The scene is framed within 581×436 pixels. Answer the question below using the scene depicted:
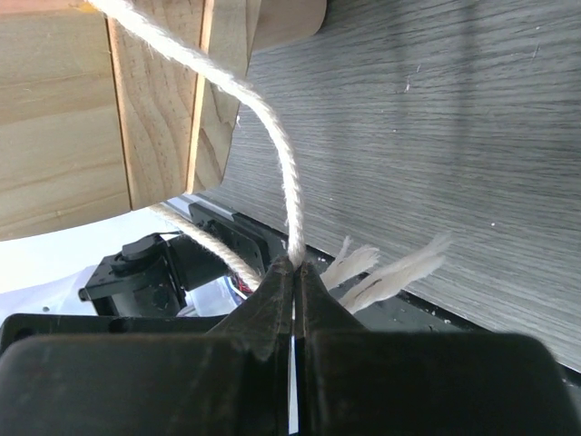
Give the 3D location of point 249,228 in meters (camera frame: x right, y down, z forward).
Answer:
(-0.041, 0.011, 0.400)

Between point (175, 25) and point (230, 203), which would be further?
point (230, 203)

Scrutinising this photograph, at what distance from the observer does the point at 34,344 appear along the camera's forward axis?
3.5 centimetres

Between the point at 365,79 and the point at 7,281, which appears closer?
the point at 365,79

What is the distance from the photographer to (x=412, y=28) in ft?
0.545

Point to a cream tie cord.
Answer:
(272, 127)

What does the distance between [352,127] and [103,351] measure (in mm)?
202

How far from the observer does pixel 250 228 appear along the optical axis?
0.397m

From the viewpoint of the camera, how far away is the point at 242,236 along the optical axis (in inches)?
15.63

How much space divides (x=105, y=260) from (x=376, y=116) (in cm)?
32.7

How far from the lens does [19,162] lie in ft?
0.379

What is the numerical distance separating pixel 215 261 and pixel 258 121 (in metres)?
0.186

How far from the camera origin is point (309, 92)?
242mm

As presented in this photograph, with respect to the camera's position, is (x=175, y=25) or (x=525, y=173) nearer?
(x=175, y=25)

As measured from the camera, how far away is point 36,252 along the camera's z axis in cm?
63.3

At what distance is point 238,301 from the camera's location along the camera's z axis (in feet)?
1.689

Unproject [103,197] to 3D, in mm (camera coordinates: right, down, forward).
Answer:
(-71, -8, 150)

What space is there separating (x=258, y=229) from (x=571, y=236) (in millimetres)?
276
